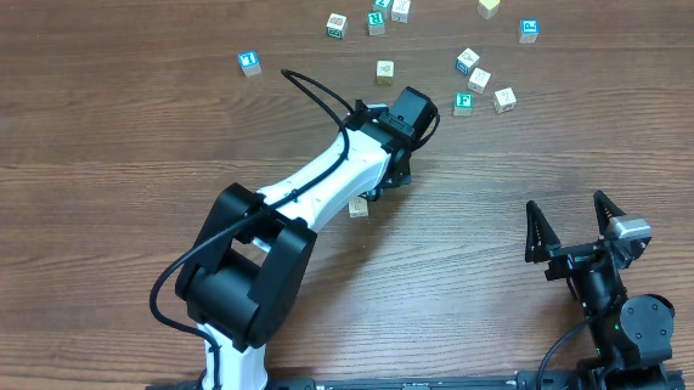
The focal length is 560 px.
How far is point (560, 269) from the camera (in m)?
0.688
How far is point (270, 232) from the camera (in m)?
0.504
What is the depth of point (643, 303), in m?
0.600
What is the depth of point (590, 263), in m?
0.681
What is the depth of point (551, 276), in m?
0.715
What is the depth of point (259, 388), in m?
0.670
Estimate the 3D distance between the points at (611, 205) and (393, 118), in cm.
31.3
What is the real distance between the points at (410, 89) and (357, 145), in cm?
15.1
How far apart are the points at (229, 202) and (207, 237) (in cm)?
3.8
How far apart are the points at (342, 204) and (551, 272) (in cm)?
30.5
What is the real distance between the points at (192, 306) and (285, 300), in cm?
8.6
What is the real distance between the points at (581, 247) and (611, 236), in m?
0.086
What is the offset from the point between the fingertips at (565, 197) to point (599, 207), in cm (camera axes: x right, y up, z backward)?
4.9, -1.4, -0.8
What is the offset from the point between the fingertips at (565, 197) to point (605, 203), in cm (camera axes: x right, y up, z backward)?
5.2, -0.8, 0.7
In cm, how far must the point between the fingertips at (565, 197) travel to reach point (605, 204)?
5.3
